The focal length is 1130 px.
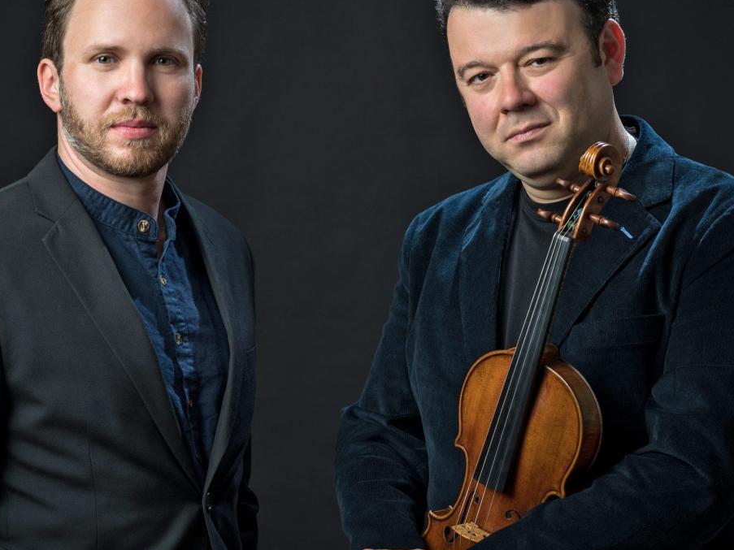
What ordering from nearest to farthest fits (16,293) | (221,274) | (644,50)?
1. (16,293)
2. (221,274)
3. (644,50)

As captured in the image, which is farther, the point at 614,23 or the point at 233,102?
the point at 233,102

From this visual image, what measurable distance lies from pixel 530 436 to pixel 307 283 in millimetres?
2269

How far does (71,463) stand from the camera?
7.27 feet

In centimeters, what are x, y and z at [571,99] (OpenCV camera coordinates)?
(40, -34, 223)

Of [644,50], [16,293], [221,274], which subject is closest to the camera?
[16,293]

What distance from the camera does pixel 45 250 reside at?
2290mm

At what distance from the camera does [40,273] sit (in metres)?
2.26

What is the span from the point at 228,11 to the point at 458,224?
1979mm

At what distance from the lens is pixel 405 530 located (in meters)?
2.30

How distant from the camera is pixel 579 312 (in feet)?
7.31

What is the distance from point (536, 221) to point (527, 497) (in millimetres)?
615

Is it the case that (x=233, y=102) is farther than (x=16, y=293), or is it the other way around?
(x=233, y=102)

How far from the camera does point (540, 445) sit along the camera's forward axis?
2.06 metres

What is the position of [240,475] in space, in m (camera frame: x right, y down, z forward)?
(-0.29, 0.47, 2.64)

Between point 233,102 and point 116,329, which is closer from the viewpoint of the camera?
point 116,329

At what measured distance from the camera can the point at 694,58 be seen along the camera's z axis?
4.11 m

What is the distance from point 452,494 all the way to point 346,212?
2.04m

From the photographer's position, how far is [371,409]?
2584 millimetres

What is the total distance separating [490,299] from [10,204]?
3.34 ft

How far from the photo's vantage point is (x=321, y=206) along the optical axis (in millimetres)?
4245

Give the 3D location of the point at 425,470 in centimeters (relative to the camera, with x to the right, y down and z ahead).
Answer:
(13, 43, 254)

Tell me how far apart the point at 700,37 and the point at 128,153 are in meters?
2.51
